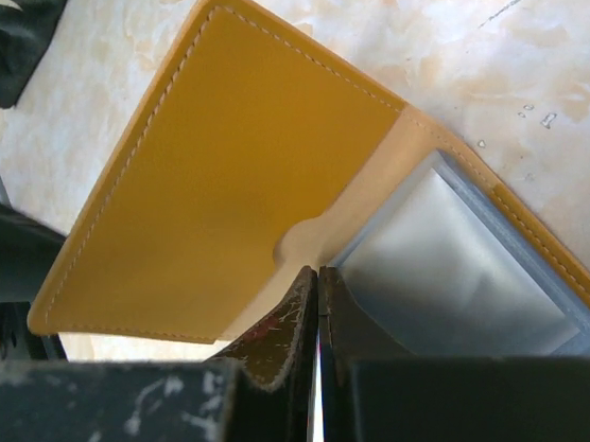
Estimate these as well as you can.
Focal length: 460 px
Looking through the camera, pixel (132,333) is about 5.7 inches away.
Along the camera's viewing axis, pixel (233,231) is 5.2 inches out.
The estimated depth of pixel (256,75) from the camera is 4.1 inches.
The z-distance from the camera to pixel (18,32) is 14.8 inches.
